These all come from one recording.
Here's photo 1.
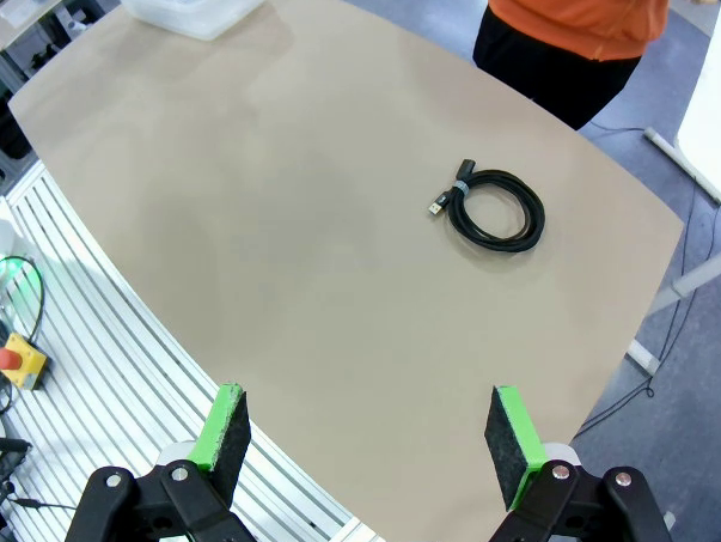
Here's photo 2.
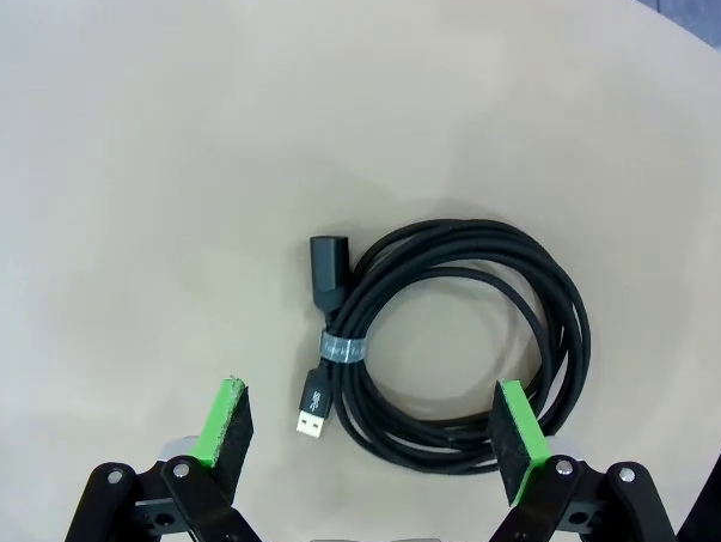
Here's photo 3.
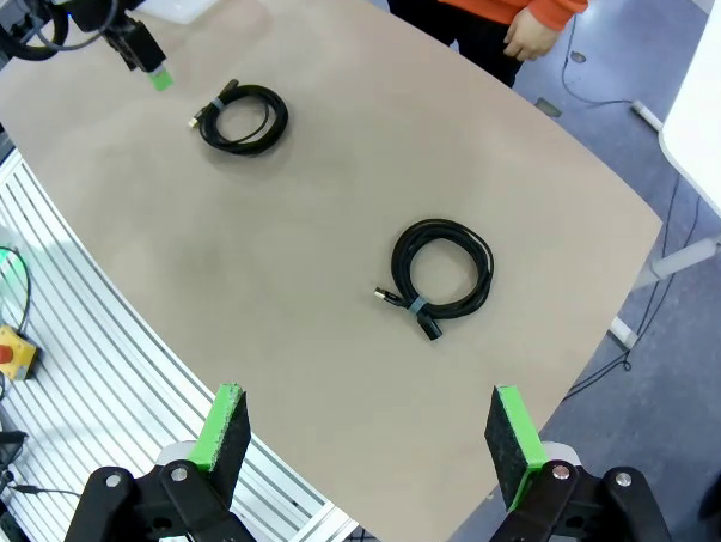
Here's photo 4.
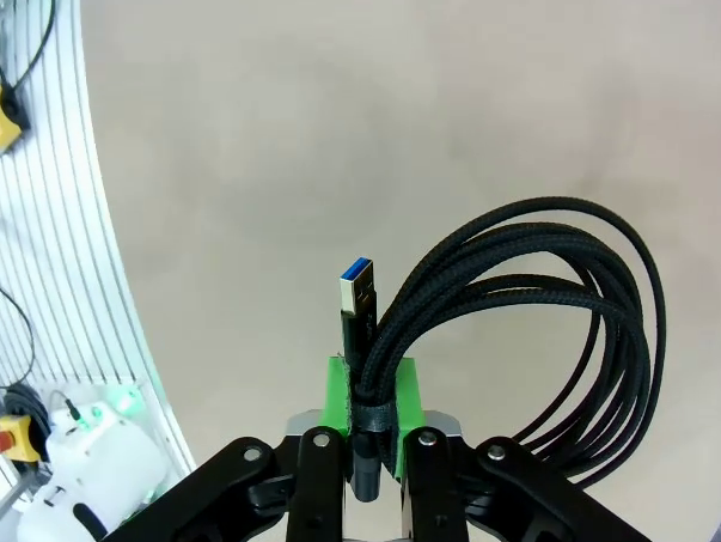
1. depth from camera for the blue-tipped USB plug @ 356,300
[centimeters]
12.6 cm
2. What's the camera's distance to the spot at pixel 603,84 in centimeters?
23.4 cm
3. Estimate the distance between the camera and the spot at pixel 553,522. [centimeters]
7.9 cm
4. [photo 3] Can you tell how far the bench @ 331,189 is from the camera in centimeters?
55.8 cm
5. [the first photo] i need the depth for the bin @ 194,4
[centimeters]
57.9 cm
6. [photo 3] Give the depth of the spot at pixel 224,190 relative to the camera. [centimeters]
55.9 cm
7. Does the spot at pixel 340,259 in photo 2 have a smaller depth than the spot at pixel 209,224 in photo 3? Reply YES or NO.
YES
